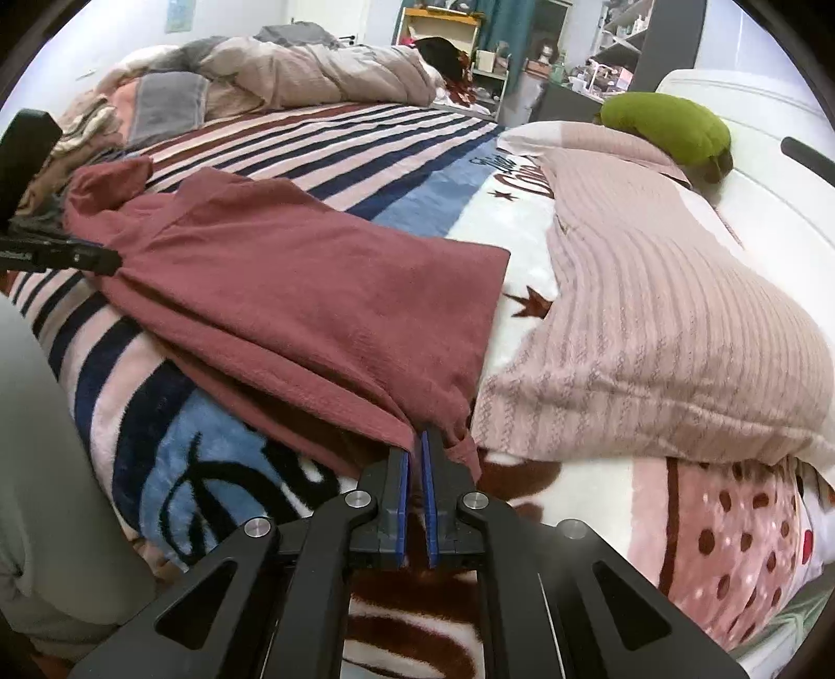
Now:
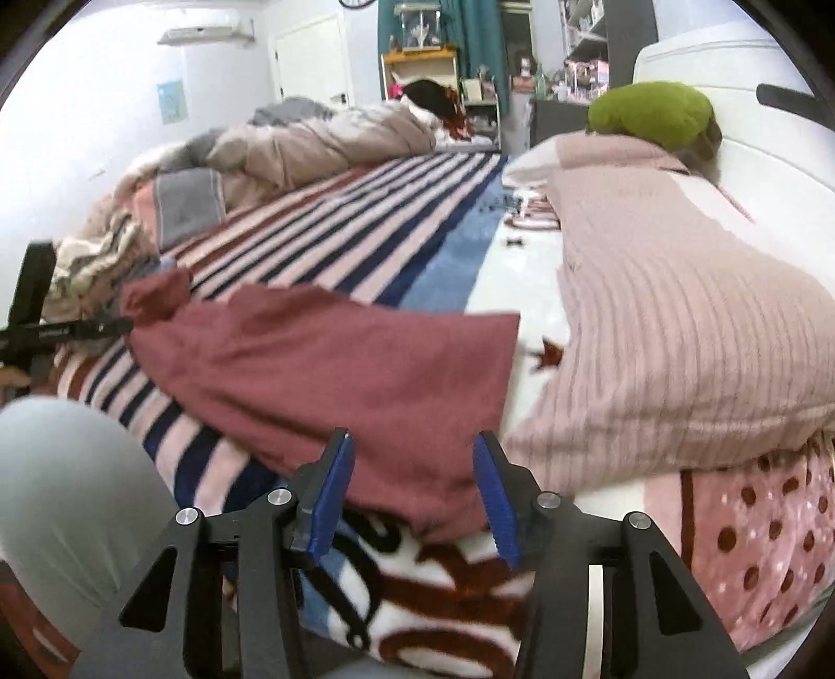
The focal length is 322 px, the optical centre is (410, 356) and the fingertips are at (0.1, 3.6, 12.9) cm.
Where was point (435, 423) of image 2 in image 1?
[410, 346]
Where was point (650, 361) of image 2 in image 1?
[662, 328]
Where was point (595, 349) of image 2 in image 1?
[596, 304]
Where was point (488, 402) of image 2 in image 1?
[470, 333]
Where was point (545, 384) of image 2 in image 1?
[529, 332]
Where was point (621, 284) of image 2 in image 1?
[627, 250]
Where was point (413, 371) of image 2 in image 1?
[386, 282]
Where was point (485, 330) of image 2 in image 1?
[471, 258]
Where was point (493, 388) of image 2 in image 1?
[479, 320]
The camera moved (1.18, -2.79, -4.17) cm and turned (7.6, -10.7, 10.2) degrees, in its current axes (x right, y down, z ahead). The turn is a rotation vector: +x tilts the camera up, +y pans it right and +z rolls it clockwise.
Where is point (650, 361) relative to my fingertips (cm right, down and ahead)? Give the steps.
Same point in image 1: (662, 328)
Lens distortion: too large to triangulate
Depth ≈ 14.8 cm
Right of the camera ≈ 13.9 cm
Down from the camera ≈ 0.3 cm
From the fingertips = (right, down, depth) − fingertips = (13.9, 0.3, 14.8) − (0.1, 3.6, 12.9) = (13.8, -3.3, 1.9) cm
Between the fingers? no
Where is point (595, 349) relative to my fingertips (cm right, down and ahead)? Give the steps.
Same point in image 1: (596, 304)
Lens distortion: noticeable, but triangulation still works here
Without the rotation = (596, 304) rotated by (-7.6, 10.7, -10.2) degrees = (671, 302)
Disparity in x = 671 − 595 = 76 px
Pixels from centre = 671 − 410 = 261 px
Depth = (focal length × move right − pixels from centre × move ahead) / disparity = (322 × 1.18 − 261 × (-4.17)) / 76 = (379.96 − (-1088.37)) / 76 = 1468.33 / 76 = 19.3 cm
Right of the camera ≈ 12.6 cm
Down from the camera ≈ -0.5 cm
From the fingertips = (right, down, depth) − fingertips = (12.6, -0.5, 19.3) − (0.1, 3.6, 12.9) = (12.5, -4.1, 6.4) cm
Between the fingers? no
